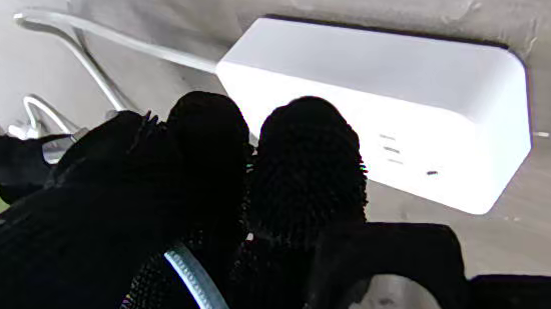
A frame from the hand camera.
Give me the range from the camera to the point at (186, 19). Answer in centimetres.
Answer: 27.4 cm.
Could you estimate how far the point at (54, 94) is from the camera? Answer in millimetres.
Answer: 521 mm.
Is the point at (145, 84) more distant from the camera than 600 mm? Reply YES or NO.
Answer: NO.
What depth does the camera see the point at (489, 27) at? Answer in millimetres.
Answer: 162 mm.
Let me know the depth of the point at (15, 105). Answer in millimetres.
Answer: 665 mm.
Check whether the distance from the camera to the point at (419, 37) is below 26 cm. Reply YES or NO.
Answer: YES.
